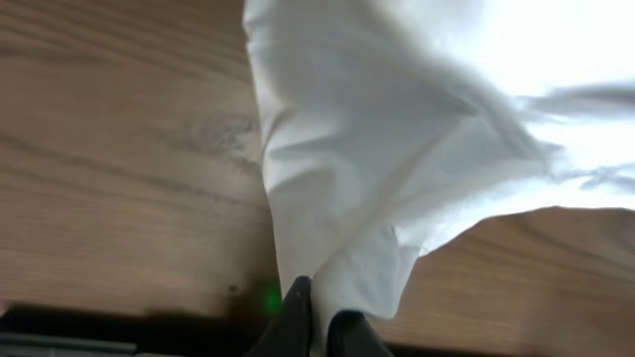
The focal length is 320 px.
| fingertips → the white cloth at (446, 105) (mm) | 154 |
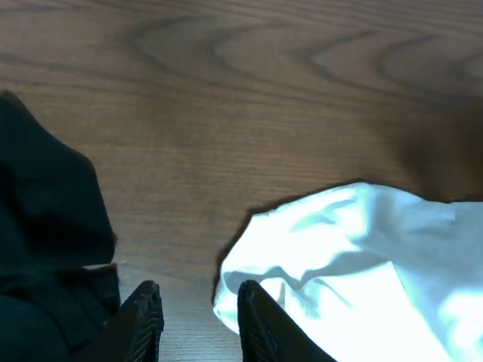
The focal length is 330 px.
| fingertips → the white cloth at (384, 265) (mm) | 326 |
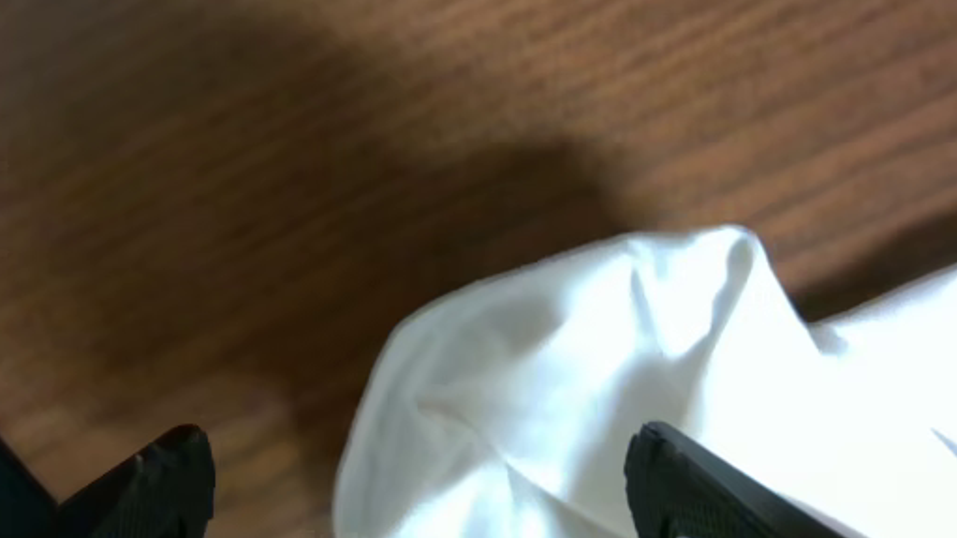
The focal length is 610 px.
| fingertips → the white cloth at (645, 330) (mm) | 48 |
